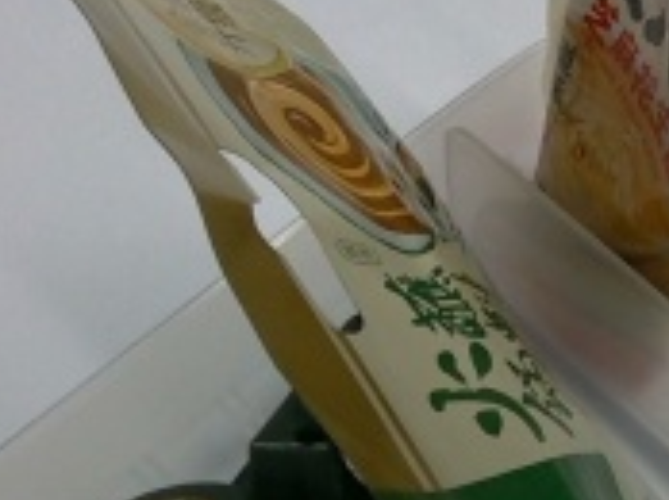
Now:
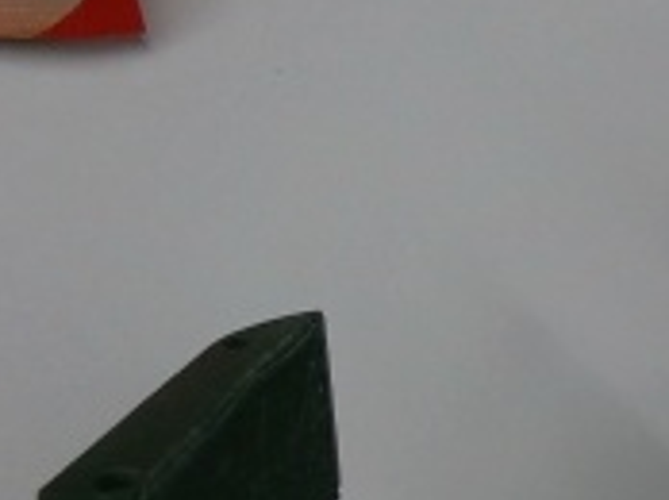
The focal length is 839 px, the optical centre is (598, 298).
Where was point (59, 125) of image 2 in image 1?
out of view
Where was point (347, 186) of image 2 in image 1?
out of view
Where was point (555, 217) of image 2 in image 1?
out of view
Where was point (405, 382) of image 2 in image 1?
out of view
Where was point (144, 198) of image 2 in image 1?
out of view
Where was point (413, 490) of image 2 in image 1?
out of view
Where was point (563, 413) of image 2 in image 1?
out of view
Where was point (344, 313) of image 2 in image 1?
out of view
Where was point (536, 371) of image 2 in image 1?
out of view
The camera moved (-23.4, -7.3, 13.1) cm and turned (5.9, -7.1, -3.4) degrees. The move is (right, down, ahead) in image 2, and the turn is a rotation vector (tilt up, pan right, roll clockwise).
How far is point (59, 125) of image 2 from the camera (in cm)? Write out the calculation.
Match in image 1: out of view, so can't triangulate
Estimated depth ≈ 17.5 cm
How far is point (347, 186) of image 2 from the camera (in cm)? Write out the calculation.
Match in image 1: out of view, so can't triangulate
Estimated depth ≈ 17.1 cm
